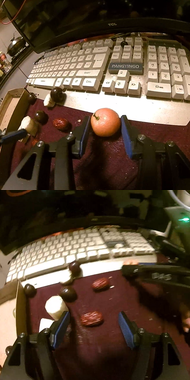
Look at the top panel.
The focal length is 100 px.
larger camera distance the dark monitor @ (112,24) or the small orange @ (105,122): dark monitor
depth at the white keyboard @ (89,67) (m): 0.173
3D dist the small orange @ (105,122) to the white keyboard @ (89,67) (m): 0.107
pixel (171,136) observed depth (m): 0.085
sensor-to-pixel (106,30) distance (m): 0.191
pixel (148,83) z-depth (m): 0.114
